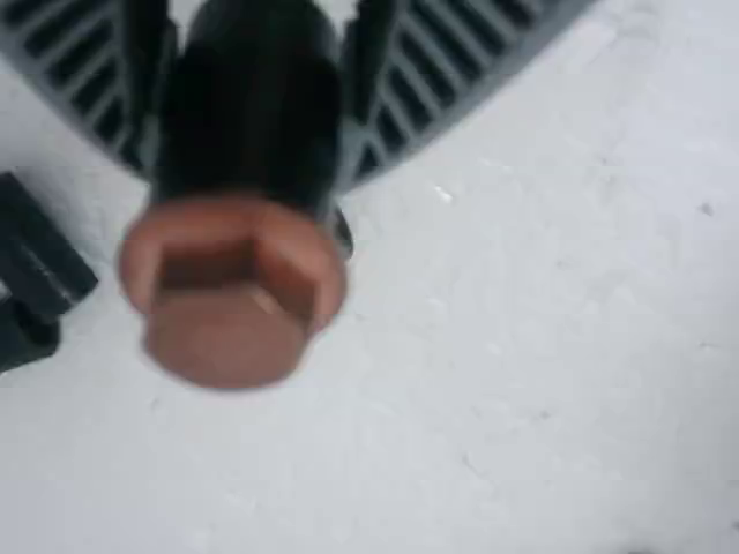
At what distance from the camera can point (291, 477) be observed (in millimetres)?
248

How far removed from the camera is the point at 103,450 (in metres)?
0.245

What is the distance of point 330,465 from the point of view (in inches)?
9.76

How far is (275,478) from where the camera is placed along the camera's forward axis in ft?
0.814

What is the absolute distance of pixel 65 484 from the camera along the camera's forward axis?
244mm

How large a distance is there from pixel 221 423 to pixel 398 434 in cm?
8.4

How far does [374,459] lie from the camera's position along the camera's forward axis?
24.7 centimetres

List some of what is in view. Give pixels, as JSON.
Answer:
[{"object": "black sleeve", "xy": [249, 92]}]

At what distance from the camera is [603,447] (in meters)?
0.247

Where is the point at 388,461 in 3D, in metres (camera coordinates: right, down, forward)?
(0.004, 0.087, 0.247)

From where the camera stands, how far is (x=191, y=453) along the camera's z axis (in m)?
0.247

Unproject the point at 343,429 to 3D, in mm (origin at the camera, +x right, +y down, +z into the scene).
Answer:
(-18, 73, 248)
